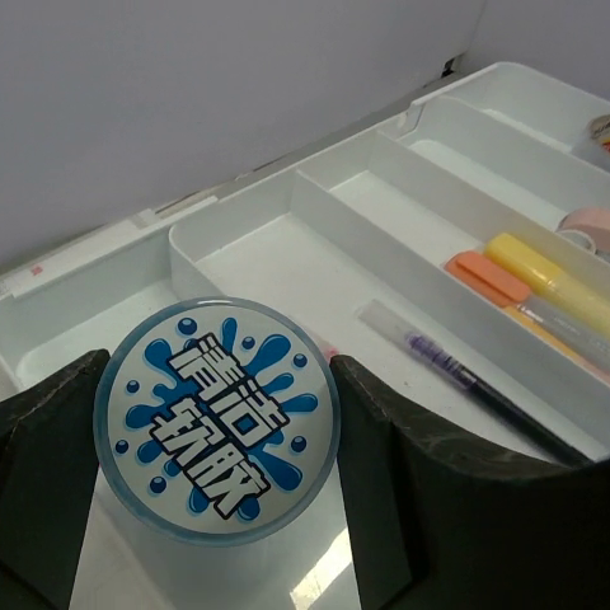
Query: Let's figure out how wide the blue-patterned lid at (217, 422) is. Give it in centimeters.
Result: about 6.1 cm
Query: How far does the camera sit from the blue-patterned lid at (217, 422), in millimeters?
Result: about 124 mm
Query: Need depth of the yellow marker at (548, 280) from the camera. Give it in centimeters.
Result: about 27.7 cm
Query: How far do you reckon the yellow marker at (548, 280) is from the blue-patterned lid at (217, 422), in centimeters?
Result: about 23.9 cm
